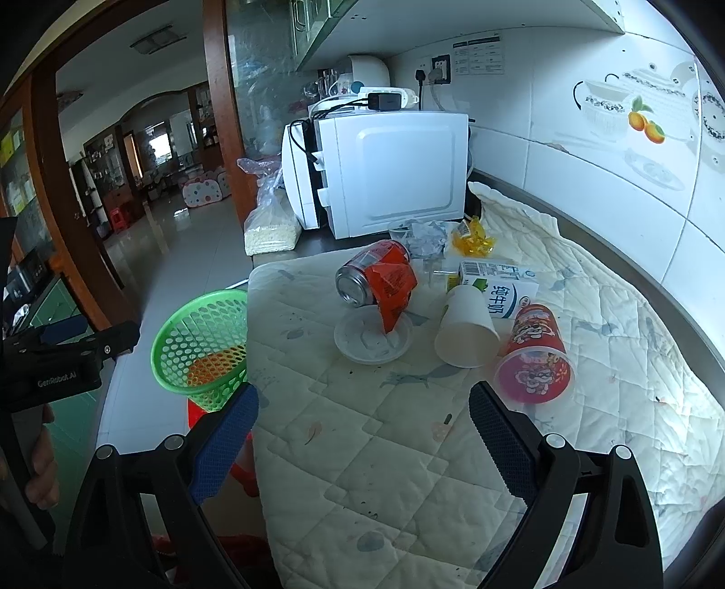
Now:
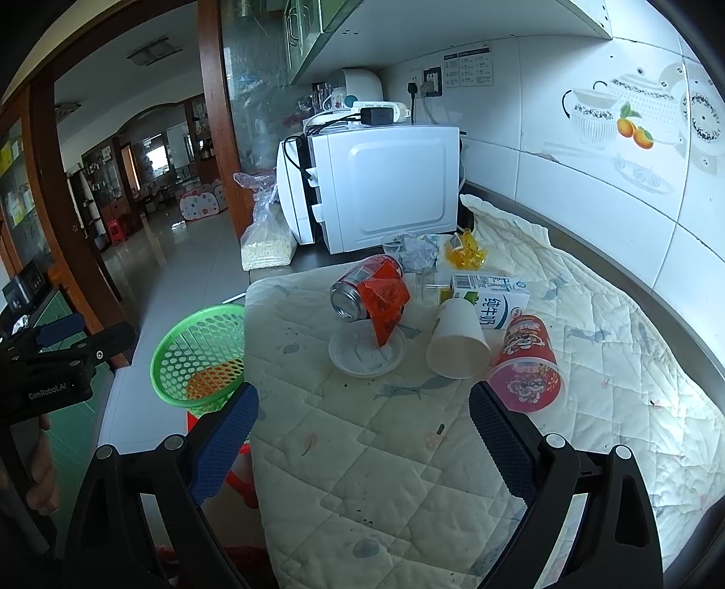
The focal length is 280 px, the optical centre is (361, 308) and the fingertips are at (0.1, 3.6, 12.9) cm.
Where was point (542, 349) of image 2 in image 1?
[552, 339]
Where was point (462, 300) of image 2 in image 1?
[471, 287]
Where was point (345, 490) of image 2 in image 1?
[350, 481]
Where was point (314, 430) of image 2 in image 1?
[318, 418]
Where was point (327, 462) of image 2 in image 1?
[332, 452]
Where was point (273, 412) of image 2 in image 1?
[276, 400]
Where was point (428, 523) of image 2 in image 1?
[434, 517]
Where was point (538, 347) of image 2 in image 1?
[548, 337]
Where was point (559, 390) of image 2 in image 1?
[569, 381]
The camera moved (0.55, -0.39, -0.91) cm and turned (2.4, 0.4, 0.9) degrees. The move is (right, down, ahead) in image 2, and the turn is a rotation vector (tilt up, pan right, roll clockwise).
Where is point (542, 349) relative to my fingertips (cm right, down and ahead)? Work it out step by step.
Match in image 1: (552, 339)
Lens distortion: too large to triangulate
Depth ≈ 23.4 cm
Right of the camera ≈ 18.0 cm
Down from the camera ≈ 4.1 cm
From the fingertips = (right, down, depth) - fingertips = (18.0, 4.1, 23.4) - (0.1, 3.6, 12.9) = (17.9, 0.5, 10.5) cm
If I closed now, would that point be between the fingertips? no
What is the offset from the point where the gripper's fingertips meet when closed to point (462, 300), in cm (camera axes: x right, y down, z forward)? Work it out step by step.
Match in image 1: (471, 287)
Lens distortion: small
Corrected for the turn = (471, 287) rotated by (-2.4, -0.4, -0.9) degrees = (468, 297)
Shift in x = 468 - 462 = 6 px, too small to triangulate
Depth ≈ 33.8 cm
Right of the camera ≈ 12.8 cm
Down from the camera ≈ -1.0 cm
From the fingertips = (right, down, depth) - fingertips = (12.8, -1.0, 33.8) - (0.1, 3.6, 12.9) = (12.7, -4.6, 20.9) cm
If I closed now, would that point be between the fingertips? no
